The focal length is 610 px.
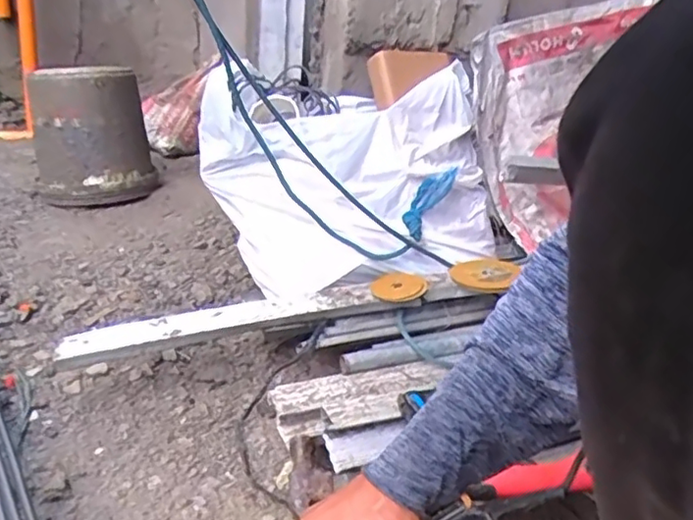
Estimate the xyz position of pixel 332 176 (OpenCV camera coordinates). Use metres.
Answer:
(-0.021, -0.124, 0.899)

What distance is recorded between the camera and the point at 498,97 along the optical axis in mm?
1048

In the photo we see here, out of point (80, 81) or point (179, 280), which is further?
point (80, 81)

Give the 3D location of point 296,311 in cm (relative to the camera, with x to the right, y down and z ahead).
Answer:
(-6.8, 7.1, 83.6)

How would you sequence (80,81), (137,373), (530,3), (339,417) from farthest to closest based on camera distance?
(80,81), (530,3), (137,373), (339,417)

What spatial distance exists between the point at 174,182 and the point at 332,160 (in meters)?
0.908

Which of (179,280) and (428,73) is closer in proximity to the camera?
(428,73)

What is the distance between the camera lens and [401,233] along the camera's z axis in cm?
90.9

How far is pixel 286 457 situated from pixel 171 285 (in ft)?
1.653

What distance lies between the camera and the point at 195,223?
55.12 inches

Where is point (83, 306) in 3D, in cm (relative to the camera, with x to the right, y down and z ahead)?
(-44.8, 8.0, 104.1)

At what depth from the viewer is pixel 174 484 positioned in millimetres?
713

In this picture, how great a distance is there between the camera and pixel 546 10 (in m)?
1.049

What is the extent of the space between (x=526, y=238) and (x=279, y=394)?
57.2cm

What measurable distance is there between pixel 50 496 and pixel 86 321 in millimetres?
373

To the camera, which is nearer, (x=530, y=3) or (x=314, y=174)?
(x=314, y=174)

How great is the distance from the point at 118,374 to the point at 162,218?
621mm

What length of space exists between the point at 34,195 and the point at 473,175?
106.9 centimetres

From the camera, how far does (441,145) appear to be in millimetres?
939

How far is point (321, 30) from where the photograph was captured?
1.041 m

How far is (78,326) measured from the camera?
99.4cm

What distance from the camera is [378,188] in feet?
2.990

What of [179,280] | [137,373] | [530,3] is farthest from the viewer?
[179,280]
